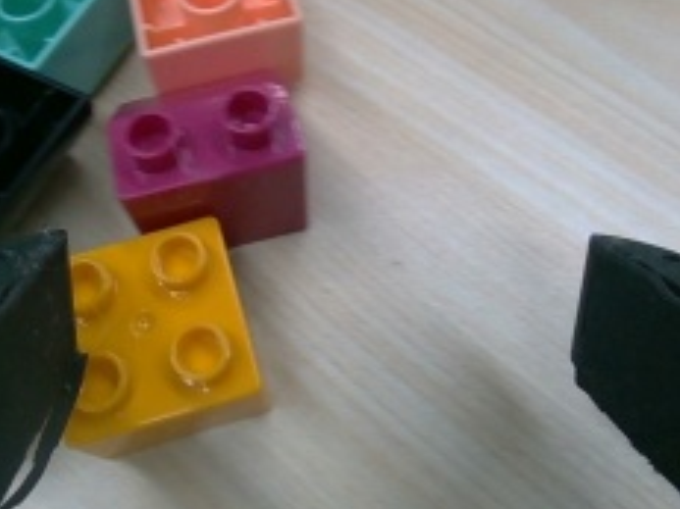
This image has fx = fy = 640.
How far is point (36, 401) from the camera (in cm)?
7.6
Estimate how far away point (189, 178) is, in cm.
10.5
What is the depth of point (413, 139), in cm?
13.8
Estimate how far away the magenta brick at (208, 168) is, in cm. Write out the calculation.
True size ≈ 3.1 cm
Edge pixels: (115, 186), (303, 150)
Apparent size = √((303 − 115)² + (186 − 150)²) = 191 px
Distance = focal length × true size / apparent size = 640 × 3.1 / 191 = 10.4 cm
